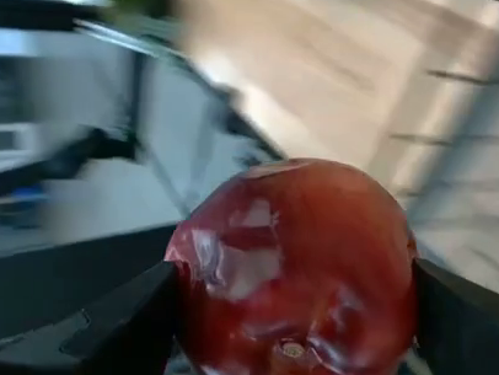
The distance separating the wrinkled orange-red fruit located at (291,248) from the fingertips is 0.02 meters.
